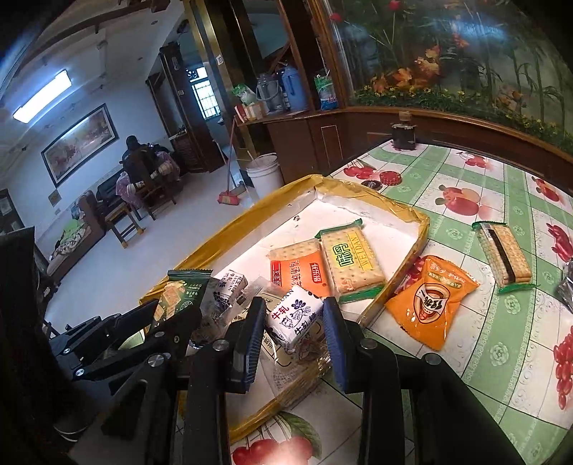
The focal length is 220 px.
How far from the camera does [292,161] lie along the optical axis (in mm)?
1576

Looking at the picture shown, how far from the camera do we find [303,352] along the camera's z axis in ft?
0.42

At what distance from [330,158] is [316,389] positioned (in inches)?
57.18

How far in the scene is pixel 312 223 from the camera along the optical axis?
0.29 meters

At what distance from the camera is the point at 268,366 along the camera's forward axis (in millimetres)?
127

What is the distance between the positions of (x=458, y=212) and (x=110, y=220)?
3232 mm

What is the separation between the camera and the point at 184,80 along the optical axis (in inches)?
96.91

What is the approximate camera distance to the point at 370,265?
19.6 centimetres

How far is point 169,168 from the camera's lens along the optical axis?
8.798ft

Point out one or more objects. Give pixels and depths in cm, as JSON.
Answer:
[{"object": "tray", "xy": [419, 236], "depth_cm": 18.4}, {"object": "white packet", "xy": [295, 318], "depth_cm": 11.1}]

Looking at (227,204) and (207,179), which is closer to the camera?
(227,204)

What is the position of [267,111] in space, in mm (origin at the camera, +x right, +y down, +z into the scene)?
(-186, -1018, 1428)

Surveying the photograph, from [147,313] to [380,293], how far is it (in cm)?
19.3

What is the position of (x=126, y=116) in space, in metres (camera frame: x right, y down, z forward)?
(-3.562, -2.803, 3.103)

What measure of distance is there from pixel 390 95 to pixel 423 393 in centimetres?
133.9

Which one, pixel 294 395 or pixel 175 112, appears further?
pixel 175 112

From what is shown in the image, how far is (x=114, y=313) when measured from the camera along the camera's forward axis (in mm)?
1389

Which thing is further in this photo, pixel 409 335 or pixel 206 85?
pixel 206 85
